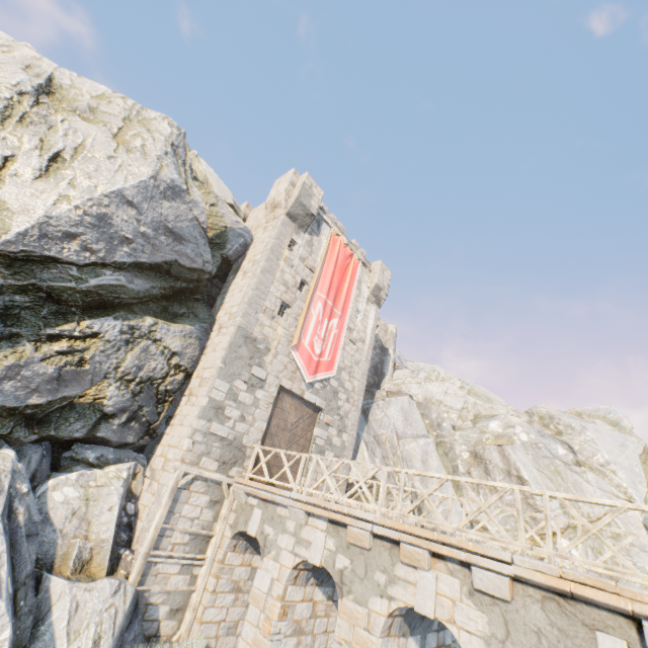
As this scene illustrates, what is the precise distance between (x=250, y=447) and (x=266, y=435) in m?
1.01

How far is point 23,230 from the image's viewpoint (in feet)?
26.1

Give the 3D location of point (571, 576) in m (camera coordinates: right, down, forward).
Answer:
(4.09, 4.18, 5.36)

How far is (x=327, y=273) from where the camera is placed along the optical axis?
1758 centimetres

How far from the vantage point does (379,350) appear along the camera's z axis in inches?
1036

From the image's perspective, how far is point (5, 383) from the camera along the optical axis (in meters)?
7.84

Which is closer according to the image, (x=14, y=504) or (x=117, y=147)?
(x=14, y=504)

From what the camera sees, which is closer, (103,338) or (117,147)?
(103,338)

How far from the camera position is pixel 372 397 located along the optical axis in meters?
23.2

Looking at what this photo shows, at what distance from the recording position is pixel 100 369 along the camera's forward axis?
32.7ft

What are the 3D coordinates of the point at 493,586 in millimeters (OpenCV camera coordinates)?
(3128, 4847, 5977)

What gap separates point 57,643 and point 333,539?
633 centimetres

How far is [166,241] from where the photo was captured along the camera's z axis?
1202 cm

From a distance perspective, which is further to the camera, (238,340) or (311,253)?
(311,253)

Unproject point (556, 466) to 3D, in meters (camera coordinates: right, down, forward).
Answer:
(15.00, 9.19, 20.92)

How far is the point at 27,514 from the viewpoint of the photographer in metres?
7.73

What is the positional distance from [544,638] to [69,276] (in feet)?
43.0

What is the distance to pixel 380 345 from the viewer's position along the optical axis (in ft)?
87.1

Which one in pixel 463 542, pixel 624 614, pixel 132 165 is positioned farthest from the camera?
pixel 132 165

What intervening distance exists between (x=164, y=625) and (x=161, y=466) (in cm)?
442

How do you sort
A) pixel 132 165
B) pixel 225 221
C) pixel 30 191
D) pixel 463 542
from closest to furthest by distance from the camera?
pixel 463 542
pixel 30 191
pixel 132 165
pixel 225 221

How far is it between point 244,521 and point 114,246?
32.3 ft

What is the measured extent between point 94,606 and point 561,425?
29421 mm
